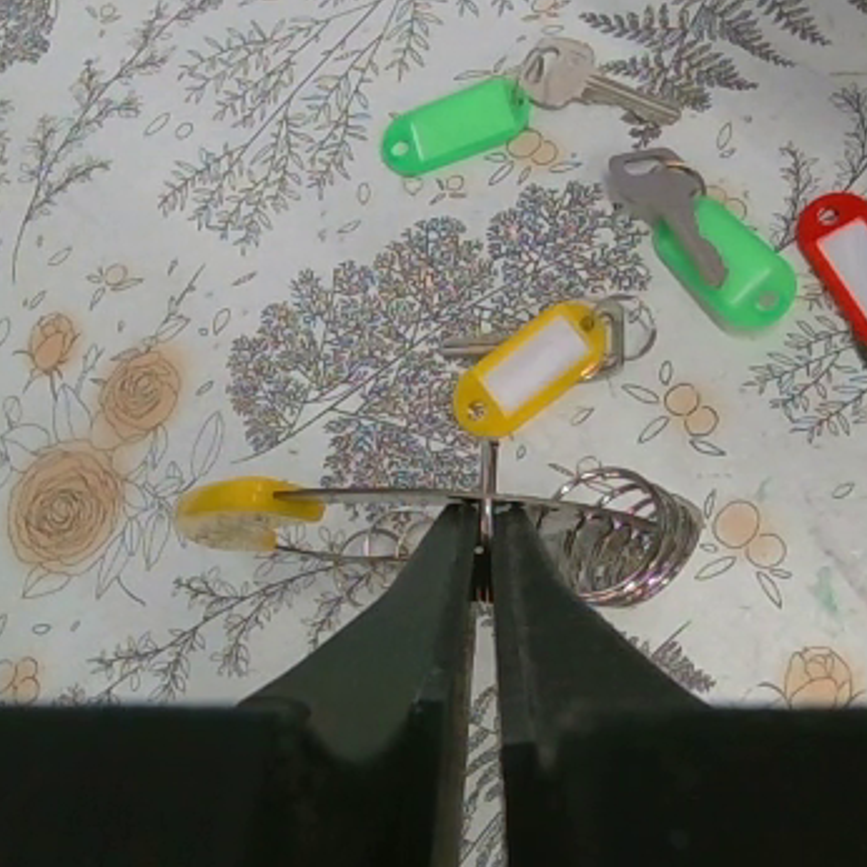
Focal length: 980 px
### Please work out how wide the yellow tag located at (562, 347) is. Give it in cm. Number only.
2.1

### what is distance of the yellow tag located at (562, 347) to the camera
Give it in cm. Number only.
27.0

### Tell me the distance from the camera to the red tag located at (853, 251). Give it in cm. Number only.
26.3

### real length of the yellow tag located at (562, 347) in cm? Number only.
4.8

